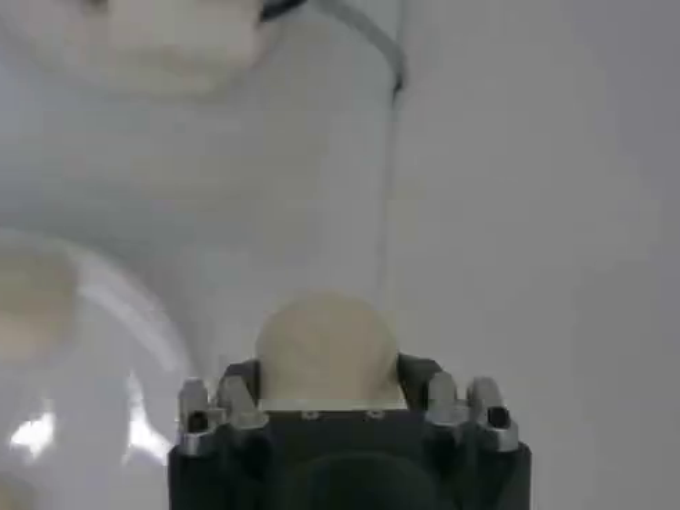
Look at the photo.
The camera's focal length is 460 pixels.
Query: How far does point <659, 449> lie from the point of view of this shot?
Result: 77.6 cm.
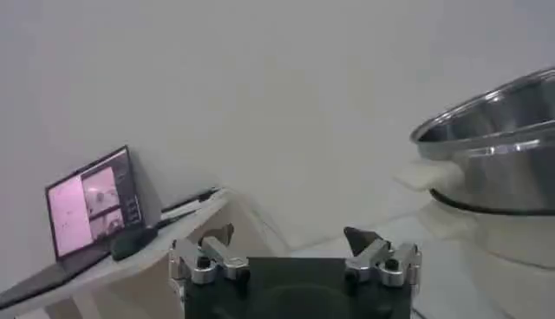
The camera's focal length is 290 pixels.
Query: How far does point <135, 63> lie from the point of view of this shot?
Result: 81.2 cm.
